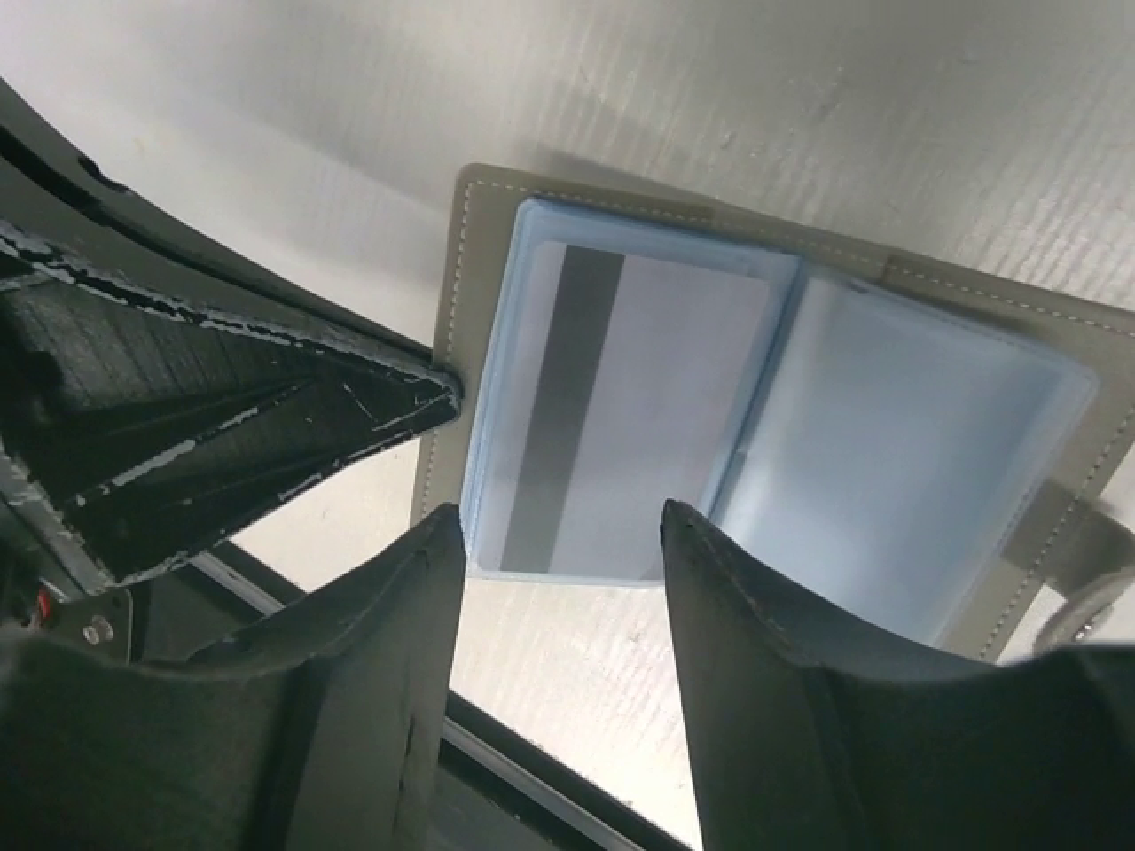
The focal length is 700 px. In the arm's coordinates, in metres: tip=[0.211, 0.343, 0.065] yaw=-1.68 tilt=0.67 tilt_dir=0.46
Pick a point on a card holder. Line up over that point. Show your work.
Card holder: at (1047, 355)
Spot straight below the gripper: (597, 473)
Offset right in the image ≈ 0.091 m
Offset up in the image ≈ 0.032 m
Image right, in the arm's axes = (cos(yaw), sin(yaw)) = (cos(-1.68), sin(-1.68)) = (-0.109, -0.994)
Image up, in the arm's axes = (-sin(yaw), cos(yaw)) = (0.994, -0.109)
Move = offset right · image right + offset up · image up = 0.091 · (-0.109, -0.994) + 0.032 · (0.994, -0.109) = (0.022, -0.094) m
New position = tip + move = (0.211, 0.343) + (0.022, -0.094) = (0.233, 0.249) m
Distance to move = √(0.022² + (-0.094)²) = 0.097 m
Lined up before the move (within 0.02 m)? 0.097 ≥ 0.02, so no
